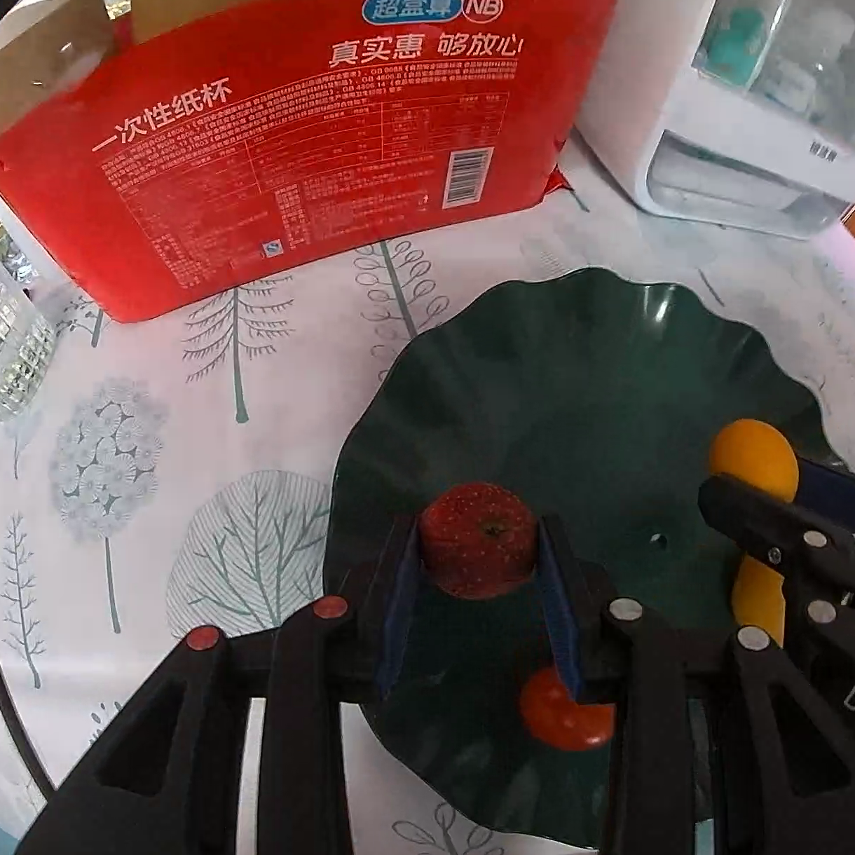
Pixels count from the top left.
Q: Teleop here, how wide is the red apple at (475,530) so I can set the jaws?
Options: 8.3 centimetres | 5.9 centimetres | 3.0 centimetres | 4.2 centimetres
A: 3.0 centimetres
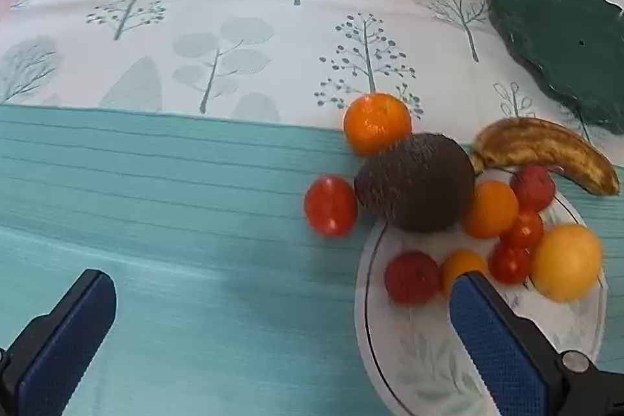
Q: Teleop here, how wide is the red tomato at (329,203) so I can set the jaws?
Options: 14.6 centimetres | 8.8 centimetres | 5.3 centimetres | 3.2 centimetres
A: 3.2 centimetres
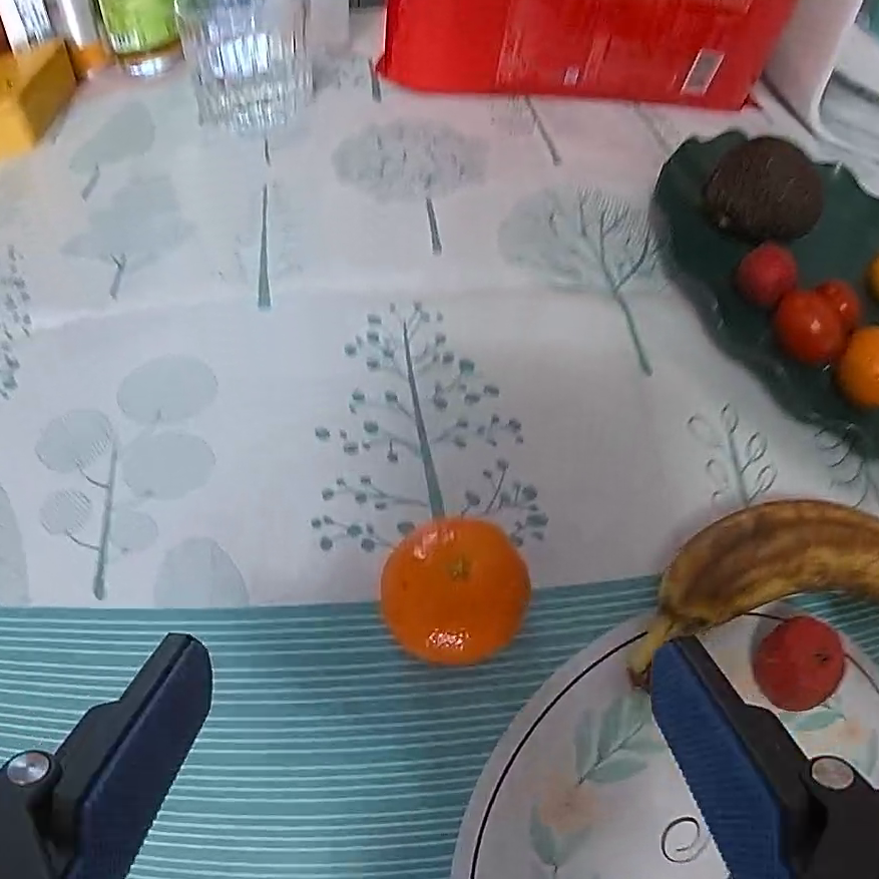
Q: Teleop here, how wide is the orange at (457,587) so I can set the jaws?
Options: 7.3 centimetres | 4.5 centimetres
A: 4.5 centimetres
